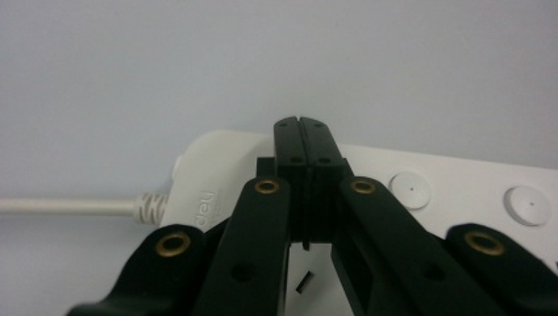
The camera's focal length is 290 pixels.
Q: Let me know whether the point at (194, 191) is farther from the camera than 2 inches.
(A) No
(B) Yes
A: (B) Yes
Q: The point at (328, 38): how much farther than the point at (373, 149)?
(A) 2.7 inches
(B) 4.5 inches
(C) 7.4 inches
A: (A) 2.7 inches
Q: What depth does the camera see the point at (146, 92) at?
(A) 16.0 inches
(B) 4.3 inches
(C) 6.6 inches
(D) 10.3 inches
A: (C) 6.6 inches
Q: Distance of the point at (373, 149) relative to the point at (146, 92)?
(A) 11.2 inches
(B) 5.2 inches
(C) 2.4 inches
A: (B) 5.2 inches
Q: what is distance of the point at (152, 133) to the camera
(A) 13.0 inches
(B) 6.1 inches
(C) 1.4 inches
(D) 2.9 inches
A: (B) 6.1 inches
Q: Give me the range from the camera to the point at (51, 137).
(A) 2.6 inches
(B) 9.4 inches
(C) 4.0 inches
(D) 6.1 inches
A: (D) 6.1 inches
Q: Give me the depth of the point at (450, 54).
(A) 3.6 inches
(B) 26.3 inches
(C) 7.0 inches
(D) 13.6 inches
A: (C) 7.0 inches
